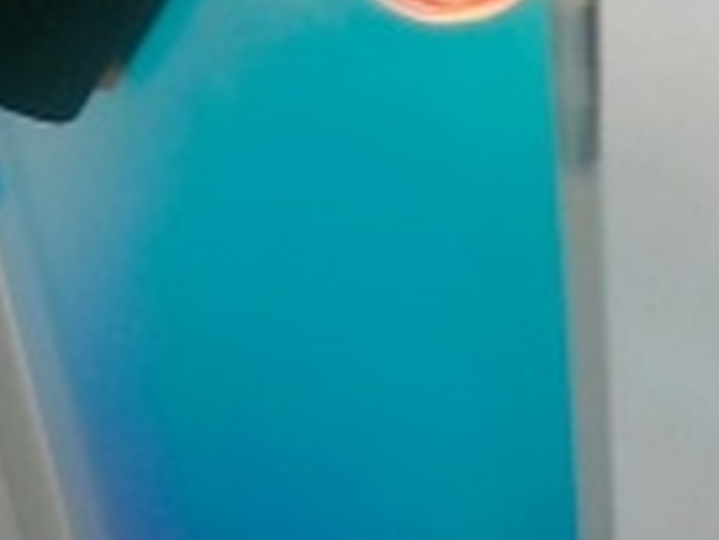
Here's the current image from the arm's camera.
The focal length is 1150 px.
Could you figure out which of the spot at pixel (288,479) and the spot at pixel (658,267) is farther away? The spot at pixel (658,267).
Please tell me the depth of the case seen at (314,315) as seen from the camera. 13.0 cm.
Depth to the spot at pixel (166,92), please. 12.2 cm.
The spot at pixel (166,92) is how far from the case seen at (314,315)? 2.9 cm.
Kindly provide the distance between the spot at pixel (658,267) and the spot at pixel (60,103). 20.4 cm.
